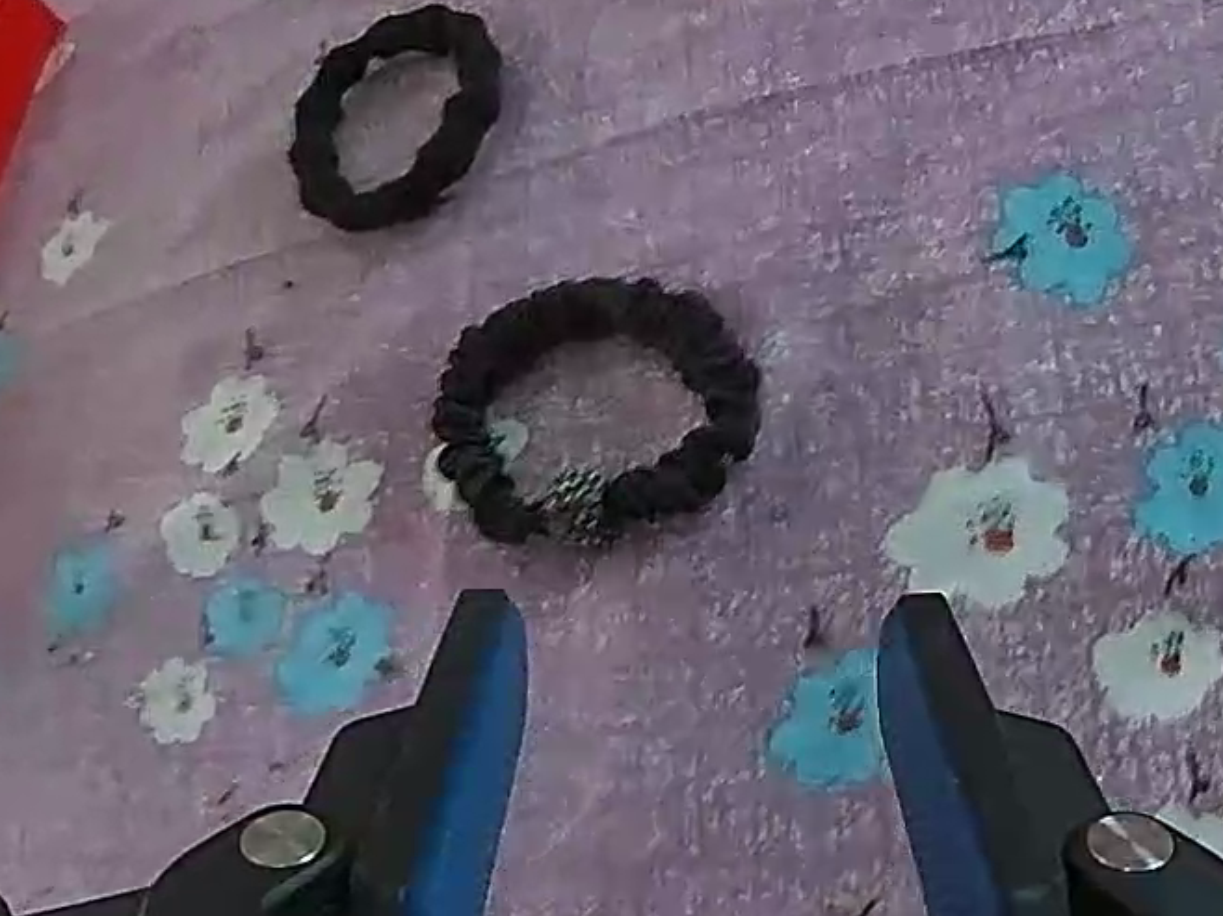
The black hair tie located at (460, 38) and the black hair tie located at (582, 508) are 4.6 inches apart.
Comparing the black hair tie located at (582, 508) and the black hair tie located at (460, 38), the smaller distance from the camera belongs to the black hair tie located at (582, 508).
